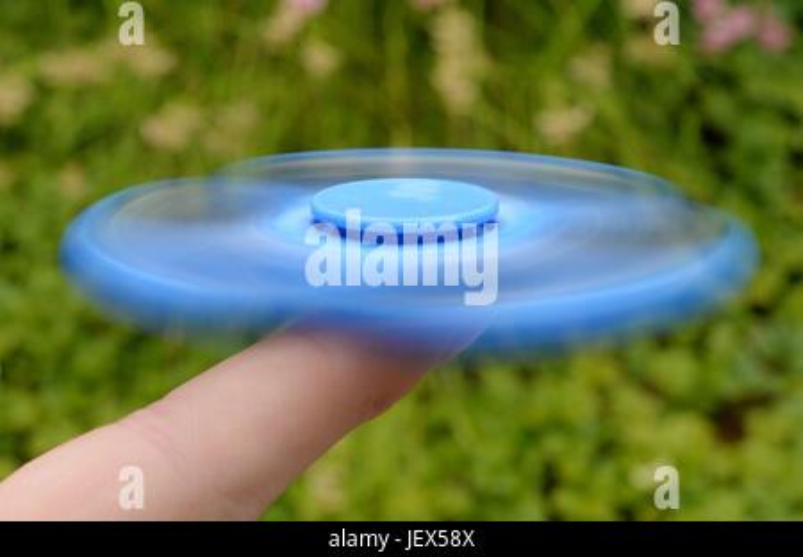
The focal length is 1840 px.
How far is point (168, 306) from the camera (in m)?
0.18
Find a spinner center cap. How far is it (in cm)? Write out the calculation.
Position in the image: (405, 202)
Edges: (311, 202), (498, 202)
Apparent span = 498 - 311 = 187 px
True span ≈ 2.1 cm
Distance from the camera = focal length * true span / apparent span = 1840 * 2.1 / 187 = 20.7 cm
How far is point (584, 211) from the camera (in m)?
0.22
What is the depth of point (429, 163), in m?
0.25
